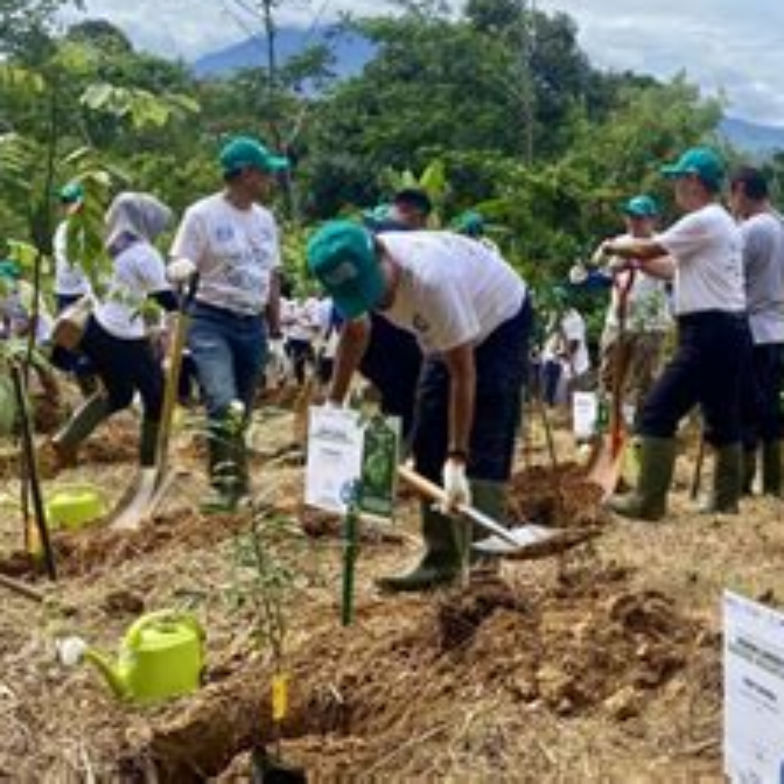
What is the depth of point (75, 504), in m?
6.219
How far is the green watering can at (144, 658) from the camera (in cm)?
381.2
